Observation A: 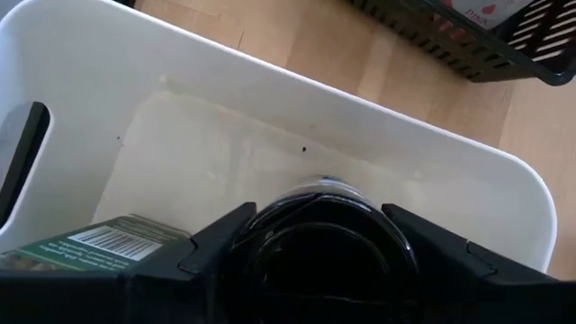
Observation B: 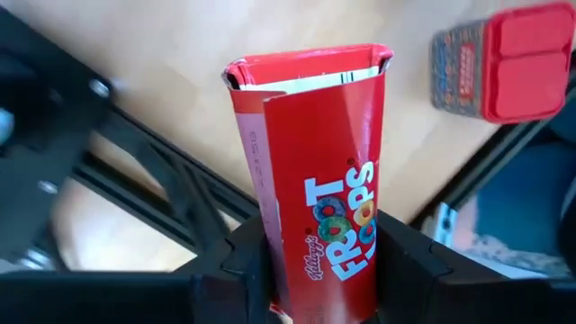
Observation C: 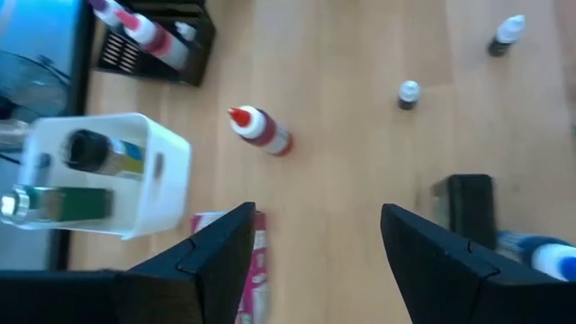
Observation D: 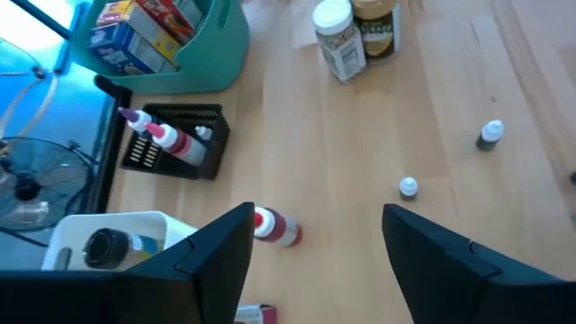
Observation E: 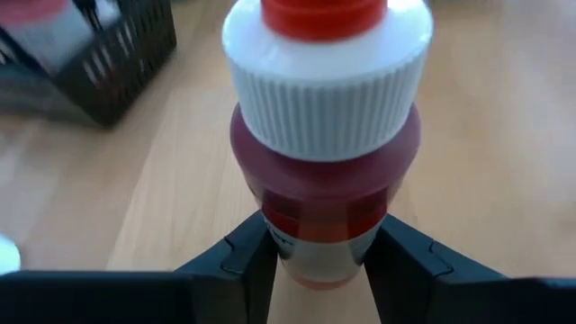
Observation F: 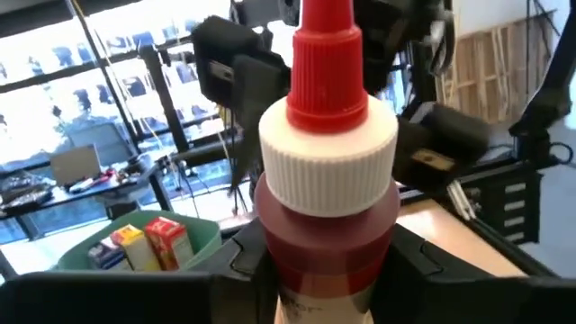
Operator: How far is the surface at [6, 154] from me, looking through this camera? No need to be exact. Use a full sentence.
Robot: Measured from the camera, the surface at [6, 154] is 306 centimeters away.
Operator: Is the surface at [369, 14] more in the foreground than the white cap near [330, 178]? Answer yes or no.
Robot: no
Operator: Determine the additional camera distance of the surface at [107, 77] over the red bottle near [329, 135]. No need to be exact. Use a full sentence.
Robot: Behind the red bottle near [329, 135], at a greater camera distance, sits the surface at [107, 77], by 289 centimeters.
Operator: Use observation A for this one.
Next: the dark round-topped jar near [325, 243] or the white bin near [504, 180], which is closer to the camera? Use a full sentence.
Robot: Of the white bin near [504, 180] and the dark round-topped jar near [325, 243], the one nearer the lens is the dark round-topped jar.
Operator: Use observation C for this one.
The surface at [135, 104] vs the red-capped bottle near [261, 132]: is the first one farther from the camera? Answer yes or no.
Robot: yes
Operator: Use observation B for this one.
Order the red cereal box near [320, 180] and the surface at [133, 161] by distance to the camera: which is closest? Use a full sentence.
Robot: In the depth comparison of the red cereal box near [320, 180] and the surface at [133, 161], the closer one is the red cereal box near [320, 180].
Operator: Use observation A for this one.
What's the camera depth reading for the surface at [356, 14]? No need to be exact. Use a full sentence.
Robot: From where the picture was taken, the surface at [356, 14] is about 18 centimeters away.
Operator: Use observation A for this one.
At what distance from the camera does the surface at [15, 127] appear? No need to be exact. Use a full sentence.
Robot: The depth of the surface at [15, 127] is 11 centimeters.
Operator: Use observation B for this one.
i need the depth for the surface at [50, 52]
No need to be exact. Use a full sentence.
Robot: Measured from the camera, the surface at [50, 52] is 23 centimeters away.
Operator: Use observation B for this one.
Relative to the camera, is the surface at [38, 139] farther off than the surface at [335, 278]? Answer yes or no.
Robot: yes
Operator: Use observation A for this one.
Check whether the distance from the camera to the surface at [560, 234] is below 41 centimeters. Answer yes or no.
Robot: yes
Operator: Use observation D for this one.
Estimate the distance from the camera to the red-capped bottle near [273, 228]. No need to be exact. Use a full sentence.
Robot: Along the camera's viewing axis, the red-capped bottle near [273, 228] is 29 centimeters out.
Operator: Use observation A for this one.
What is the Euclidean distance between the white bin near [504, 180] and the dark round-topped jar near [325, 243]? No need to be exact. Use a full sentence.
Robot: The distance of the white bin near [504, 180] from the dark round-topped jar near [325, 243] is about 8 centimeters.
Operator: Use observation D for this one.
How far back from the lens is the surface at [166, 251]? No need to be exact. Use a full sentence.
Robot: The z-distance from the camera to the surface at [166, 251] is 7 centimeters.
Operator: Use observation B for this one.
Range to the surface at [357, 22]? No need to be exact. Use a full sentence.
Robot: The photo places the surface at [357, 22] at a depth of 24 centimeters.
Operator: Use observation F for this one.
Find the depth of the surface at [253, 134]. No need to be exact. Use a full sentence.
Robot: The distance from the camera to the surface at [253, 134] is 16 centimeters.
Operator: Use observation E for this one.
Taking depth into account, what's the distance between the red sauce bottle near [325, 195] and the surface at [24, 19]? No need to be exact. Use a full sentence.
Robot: Between the red sauce bottle near [325, 195] and the surface at [24, 19], the distance is 18 centimeters.
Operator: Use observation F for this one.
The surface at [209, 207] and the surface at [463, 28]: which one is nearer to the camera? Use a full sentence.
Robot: Checking the surface at [209, 207] against the surface at [463, 28], the one with less depth is the surface at [209, 207].
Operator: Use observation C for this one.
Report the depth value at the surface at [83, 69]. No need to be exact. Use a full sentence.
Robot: The depth of the surface at [83, 69] is 46 centimeters.
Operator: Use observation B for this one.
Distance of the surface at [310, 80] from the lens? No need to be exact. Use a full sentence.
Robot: Looking through the camera, the surface at [310, 80] is about 6 centimeters away.
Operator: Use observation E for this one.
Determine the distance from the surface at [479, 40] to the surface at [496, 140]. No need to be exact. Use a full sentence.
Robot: Taking depth into account, the surface at [479, 40] and the surface at [496, 140] are 9 centimeters apart.
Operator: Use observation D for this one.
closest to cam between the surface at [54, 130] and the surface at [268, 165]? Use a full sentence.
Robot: Weighing the surface at [54, 130] against the surface at [268, 165] for camera distance, the nearer is the surface at [268, 165].
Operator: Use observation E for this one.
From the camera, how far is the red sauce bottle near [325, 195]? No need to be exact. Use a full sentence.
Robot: The range from the camera to the red sauce bottle near [325, 195] is 5 centimeters.
